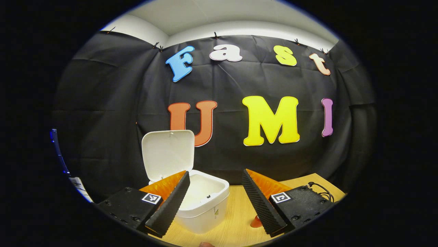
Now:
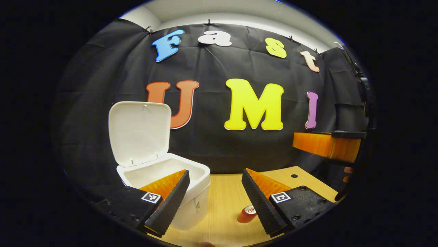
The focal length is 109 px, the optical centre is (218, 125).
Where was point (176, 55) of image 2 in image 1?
[192, 75]
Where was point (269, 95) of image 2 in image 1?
[285, 109]
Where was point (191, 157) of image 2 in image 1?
[214, 172]
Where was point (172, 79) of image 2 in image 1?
[192, 100]
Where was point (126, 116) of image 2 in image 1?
[156, 144]
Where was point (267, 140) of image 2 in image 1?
[285, 152]
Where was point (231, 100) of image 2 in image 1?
[248, 118]
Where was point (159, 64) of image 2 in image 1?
[176, 84]
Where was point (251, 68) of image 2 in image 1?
[265, 83]
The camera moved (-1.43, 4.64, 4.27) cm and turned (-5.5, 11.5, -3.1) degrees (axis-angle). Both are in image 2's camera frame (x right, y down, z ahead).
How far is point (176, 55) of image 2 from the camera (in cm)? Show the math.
Match in image 1: (192, 75)
Lens distortion: too large to triangulate
Depth: about 51.4 cm
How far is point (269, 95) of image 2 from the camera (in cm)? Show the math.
Match in image 1: (285, 109)
Lens distortion: too large to triangulate
Depth: about 55.0 cm
